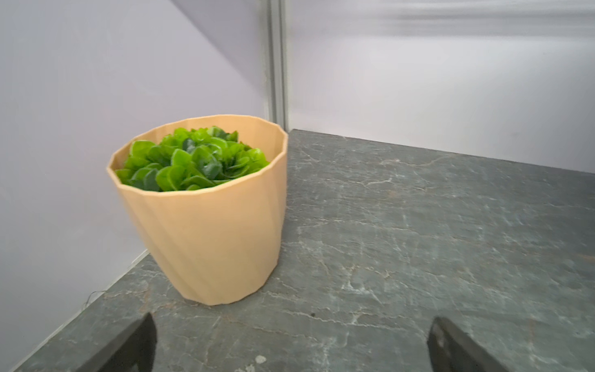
The actual distance between pixel x=251, y=0 and pixel x=1, y=223 is close to 426 mm.
A string stretched from pixel x=103, y=354 to pixel x=25, y=169 would measure 225 mm.
The camera sees pixel x=1, y=223 at a depth of 206 mm.
